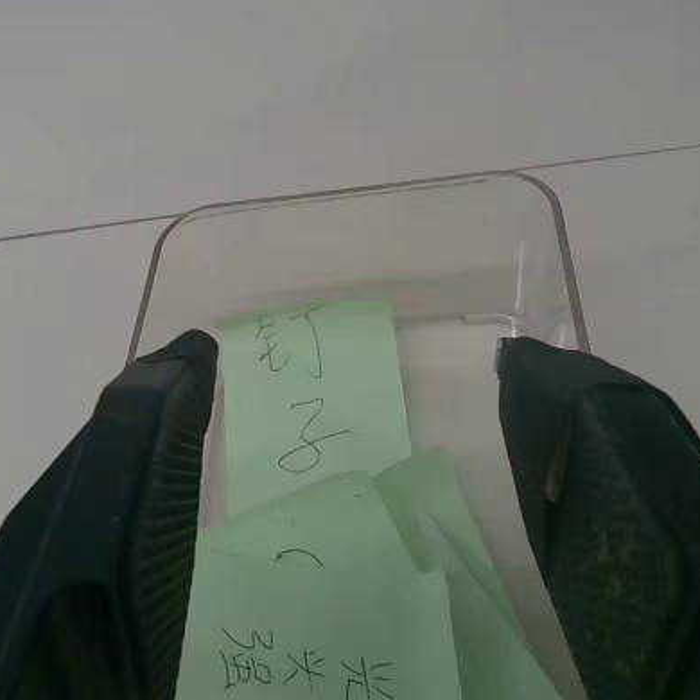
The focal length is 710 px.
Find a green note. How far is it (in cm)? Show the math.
Position in the image: (315, 388)
Endpoints: (224, 415), (402, 391)
Span in the image = √((402 - 224)² + (415 - 391)²) = 180 px
True span ≈ 5.2 cm
Distance = focal length × true span / span in the image = 710 × 5.2 / 180 = 20.5 cm
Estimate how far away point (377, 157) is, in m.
0.27
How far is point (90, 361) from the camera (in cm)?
23.6
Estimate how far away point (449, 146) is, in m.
0.27
